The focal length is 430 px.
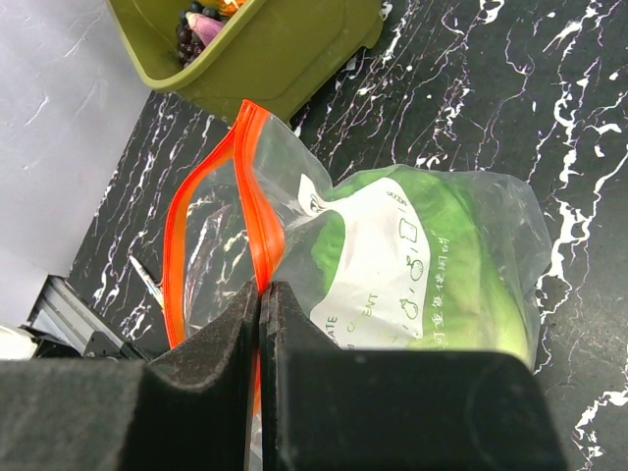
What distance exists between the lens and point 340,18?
450mm

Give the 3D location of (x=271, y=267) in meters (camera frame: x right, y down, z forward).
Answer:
(-0.013, 0.010, 0.130)

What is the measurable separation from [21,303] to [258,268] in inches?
31.54

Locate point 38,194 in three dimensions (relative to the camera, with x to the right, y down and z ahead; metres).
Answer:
(-0.476, -0.070, 0.702)

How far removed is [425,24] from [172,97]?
44.1 centimetres

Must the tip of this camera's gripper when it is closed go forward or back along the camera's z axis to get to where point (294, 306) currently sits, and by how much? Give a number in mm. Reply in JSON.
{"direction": "back", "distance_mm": 32}

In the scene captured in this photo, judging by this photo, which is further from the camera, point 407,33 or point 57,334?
point 57,334

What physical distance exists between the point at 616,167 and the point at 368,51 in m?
0.295

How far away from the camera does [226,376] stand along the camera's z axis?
7.1 cm

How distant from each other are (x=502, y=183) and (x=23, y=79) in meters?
0.701

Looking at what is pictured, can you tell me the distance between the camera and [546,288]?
13.62 inches

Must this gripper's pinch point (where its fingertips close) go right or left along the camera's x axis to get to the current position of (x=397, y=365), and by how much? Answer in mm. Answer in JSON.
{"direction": "right", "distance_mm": 25}

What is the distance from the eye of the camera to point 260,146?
0.173 metres

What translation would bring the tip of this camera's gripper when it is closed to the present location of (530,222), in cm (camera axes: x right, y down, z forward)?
(19.3, -2.9, 20.8)

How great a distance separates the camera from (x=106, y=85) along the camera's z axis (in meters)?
0.733

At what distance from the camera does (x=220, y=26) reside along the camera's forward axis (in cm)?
48.5

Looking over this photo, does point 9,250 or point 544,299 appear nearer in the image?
point 544,299

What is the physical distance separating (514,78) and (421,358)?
446 millimetres

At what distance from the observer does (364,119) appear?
0.490m

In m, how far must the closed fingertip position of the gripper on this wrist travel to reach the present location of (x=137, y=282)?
0.536

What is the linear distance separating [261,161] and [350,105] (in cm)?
36.4

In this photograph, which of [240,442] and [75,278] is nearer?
[240,442]

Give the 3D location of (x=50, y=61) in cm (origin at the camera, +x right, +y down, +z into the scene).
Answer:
(-42.5, -28.1, 65.7)

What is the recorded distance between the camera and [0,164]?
2.116 feet

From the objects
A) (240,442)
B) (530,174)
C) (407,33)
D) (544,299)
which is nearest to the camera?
(240,442)

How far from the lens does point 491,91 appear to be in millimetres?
420

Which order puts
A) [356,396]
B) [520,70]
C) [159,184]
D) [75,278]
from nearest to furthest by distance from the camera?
1. [356,396]
2. [520,70]
3. [159,184]
4. [75,278]
